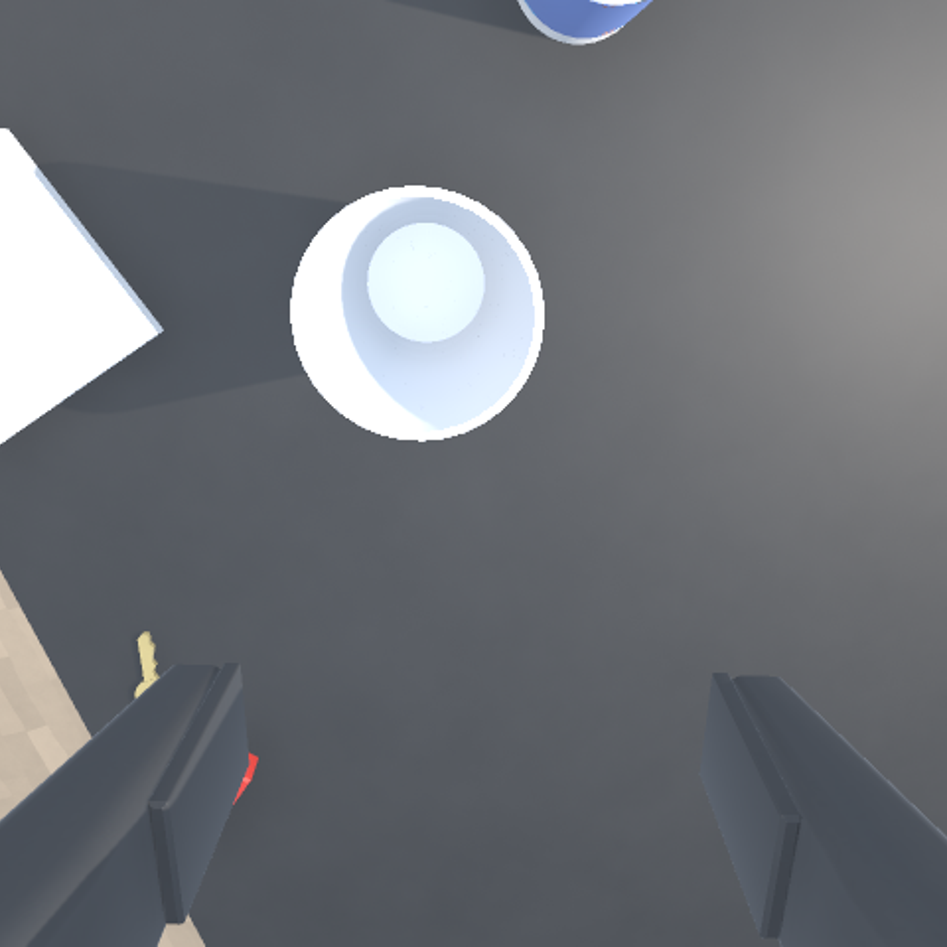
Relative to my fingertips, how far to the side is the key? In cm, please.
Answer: left 17.2 centimetres
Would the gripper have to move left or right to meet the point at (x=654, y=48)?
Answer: right
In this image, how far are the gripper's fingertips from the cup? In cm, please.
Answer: 27.7 centimetres
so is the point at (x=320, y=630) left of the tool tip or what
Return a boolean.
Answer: true
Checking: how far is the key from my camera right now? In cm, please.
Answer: 42.0 centimetres
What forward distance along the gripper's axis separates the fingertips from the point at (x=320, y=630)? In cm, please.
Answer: 27.9 centimetres
